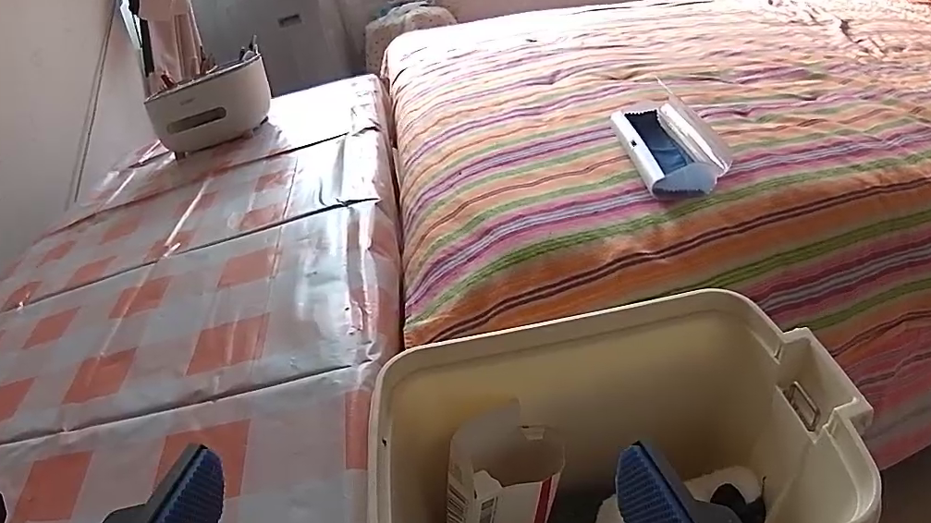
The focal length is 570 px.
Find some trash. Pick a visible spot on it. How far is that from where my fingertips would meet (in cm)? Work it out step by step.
Where the fingertips would meet: pixel (422, 461), depth ≈ 12.9 cm
Trash: pixel (508, 518), depth ≈ 30.0 cm
Forward = object depth − fingertip depth = 30.0 − 12.9 = 17.1 cm
Right of the fingertips ≈ 4.9 cm
Down from the fingertips ≈ 8.3 cm
Straight-line distance = √(forward² + right² + down²) = √(17.1² + 4.9² + 8.3²) = 19.6 cm
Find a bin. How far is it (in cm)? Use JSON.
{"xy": [823, 491], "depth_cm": 20.6}
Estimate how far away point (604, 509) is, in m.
0.29
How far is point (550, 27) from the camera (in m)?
1.12
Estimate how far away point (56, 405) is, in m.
0.36
